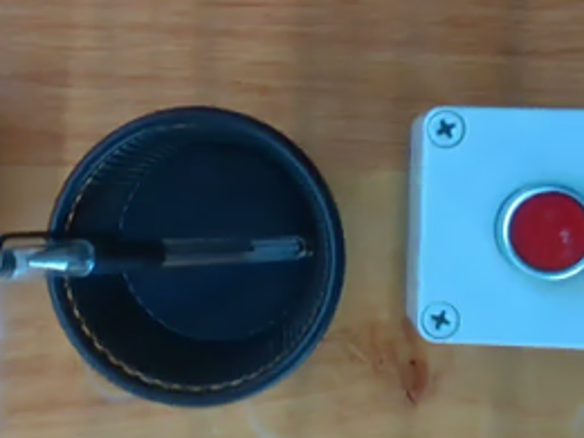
the point at (84, 138) vs the point at (270, 353) closest - the point at (270, 353)
farther object (the point at (502, 315) | the point at (149, 178)) - the point at (149, 178)
the point at (149, 232) distance from lens - 0.383 meters
closest to lens, the point at (243, 347) or the point at (567, 149) - the point at (567, 149)
